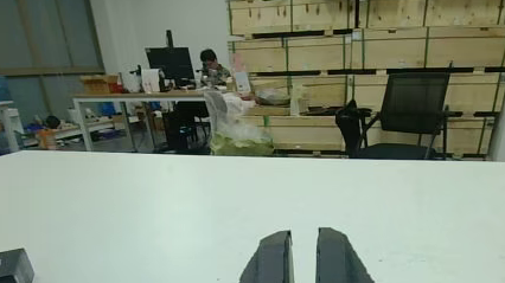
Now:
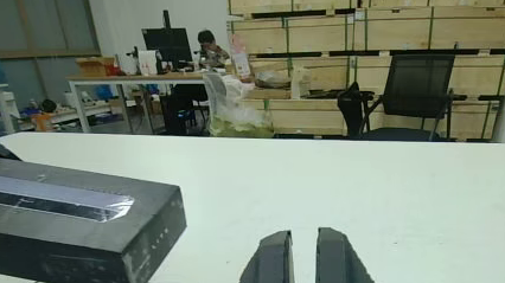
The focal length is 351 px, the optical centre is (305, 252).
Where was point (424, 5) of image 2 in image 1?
[420, 25]
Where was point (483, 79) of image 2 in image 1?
[478, 96]
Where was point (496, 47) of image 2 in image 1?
[490, 66]
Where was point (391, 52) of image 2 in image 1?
[388, 71]
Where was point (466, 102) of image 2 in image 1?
[462, 118]
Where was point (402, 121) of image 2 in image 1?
[399, 137]
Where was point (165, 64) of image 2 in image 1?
[167, 82]
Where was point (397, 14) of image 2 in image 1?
[394, 34]
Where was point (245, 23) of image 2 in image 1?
[246, 42]
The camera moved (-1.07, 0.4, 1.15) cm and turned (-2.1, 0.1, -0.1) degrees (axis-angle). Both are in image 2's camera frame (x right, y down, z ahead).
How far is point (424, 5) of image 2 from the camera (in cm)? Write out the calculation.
Same point in image 1: (420, 25)
Lens distortion: small
Corrected for the turn = (420, 25) rotated by (2.1, -0.1, 0.1) degrees = (423, 7)
Disparity in y = 7 - 5 = 2 px, too small to triangulate
Estimated depth ≈ 221.8 cm
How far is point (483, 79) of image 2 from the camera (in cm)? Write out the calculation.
Same point in image 1: (478, 96)
Lens distortion: small
Corrected for the turn = (478, 96) rotated by (2.1, -0.1, 0.1) degrees = (480, 81)
Disparity in x = 480 - 483 = -3 px, too small to triangulate
Estimated depth ≈ 227.0 cm
